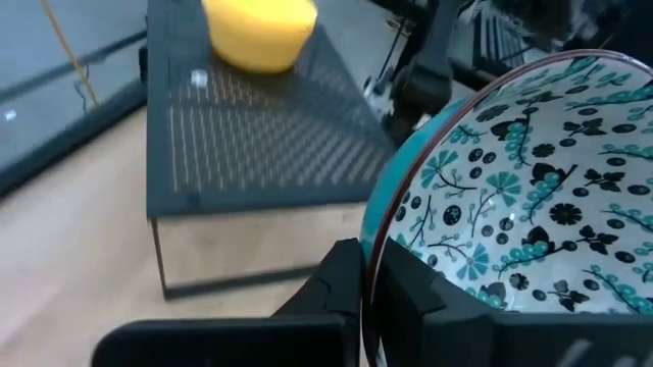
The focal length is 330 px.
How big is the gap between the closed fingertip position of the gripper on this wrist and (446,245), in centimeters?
5.2

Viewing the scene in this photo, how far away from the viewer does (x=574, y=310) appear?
0.139m

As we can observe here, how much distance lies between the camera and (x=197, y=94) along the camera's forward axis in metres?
0.308

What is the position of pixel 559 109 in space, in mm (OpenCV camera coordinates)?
(85, -29, 121)

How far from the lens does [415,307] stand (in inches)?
2.40

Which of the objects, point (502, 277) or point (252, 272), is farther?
point (252, 272)

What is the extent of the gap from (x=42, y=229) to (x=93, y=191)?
0.063 metres

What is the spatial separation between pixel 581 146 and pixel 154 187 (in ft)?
0.804

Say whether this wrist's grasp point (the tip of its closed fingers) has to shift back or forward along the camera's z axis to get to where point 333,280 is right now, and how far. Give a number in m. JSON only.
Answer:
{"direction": "back", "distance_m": 0.038}

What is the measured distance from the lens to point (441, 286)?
6.8cm

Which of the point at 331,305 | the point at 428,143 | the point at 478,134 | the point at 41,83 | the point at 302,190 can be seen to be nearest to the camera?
the point at 331,305

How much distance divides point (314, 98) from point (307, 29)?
0.070 m

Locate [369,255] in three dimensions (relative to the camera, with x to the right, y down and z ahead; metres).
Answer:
(0.011, 0.018, 0.087)

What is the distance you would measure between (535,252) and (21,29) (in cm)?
252.6

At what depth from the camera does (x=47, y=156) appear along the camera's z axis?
37.3cm

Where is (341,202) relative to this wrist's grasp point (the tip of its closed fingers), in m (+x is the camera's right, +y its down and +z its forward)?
(0.000, -0.006, 0.170)

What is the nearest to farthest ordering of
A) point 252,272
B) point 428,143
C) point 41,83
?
1. point 428,143
2. point 252,272
3. point 41,83

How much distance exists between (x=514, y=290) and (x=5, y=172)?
47.1 centimetres

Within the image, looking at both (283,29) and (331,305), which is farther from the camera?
(283,29)

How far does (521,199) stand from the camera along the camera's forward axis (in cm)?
14.6

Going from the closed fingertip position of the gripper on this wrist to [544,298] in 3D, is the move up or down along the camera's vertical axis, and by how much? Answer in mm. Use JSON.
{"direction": "down", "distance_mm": 30}

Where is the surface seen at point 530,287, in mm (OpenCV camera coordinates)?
(89, 45, 145)

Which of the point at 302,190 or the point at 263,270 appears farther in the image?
the point at 263,270

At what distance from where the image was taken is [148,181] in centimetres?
23.2

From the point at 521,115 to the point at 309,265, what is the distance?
31.8 cm

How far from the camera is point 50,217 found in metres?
0.345

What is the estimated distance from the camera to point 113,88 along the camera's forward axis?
1.673 metres
